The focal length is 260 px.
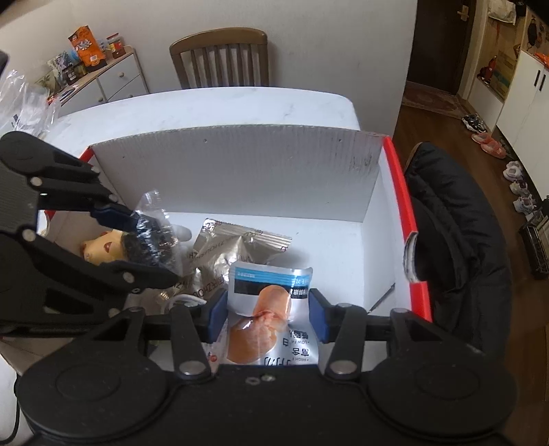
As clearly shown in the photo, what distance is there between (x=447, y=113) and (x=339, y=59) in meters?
1.65

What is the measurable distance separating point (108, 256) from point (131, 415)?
0.641 ft

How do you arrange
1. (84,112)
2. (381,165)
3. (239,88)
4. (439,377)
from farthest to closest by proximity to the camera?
(84,112) → (239,88) → (381,165) → (439,377)

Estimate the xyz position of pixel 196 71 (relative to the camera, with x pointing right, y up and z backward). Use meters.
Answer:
(-0.359, 0.780, -0.969)

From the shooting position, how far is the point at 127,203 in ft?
0.86

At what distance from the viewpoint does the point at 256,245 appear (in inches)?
7.79

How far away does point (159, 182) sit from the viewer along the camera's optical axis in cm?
23.3

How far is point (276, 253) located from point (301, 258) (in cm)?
3.9

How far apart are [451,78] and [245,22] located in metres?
2.39

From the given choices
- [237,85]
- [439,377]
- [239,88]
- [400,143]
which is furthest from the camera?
[400,143]

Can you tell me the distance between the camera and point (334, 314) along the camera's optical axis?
0.325 ft

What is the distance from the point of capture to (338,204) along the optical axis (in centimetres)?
23.2

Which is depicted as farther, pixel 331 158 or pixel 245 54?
pixel 245 54

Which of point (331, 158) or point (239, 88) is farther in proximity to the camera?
point (239, 88)

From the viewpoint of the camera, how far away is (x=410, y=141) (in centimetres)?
151.9

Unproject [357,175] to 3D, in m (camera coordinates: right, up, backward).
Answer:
(0.069, 0.053, -0.199)

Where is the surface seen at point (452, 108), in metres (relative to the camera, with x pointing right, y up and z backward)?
(1.738, 1.267, -1.785)

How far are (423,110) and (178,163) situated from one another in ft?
7.79

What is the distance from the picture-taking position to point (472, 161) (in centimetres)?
140.0

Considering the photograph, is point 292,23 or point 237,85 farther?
point 237,85

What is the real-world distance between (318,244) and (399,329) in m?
0.17

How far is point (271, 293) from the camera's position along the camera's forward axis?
0.483ft

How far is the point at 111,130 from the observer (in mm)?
418
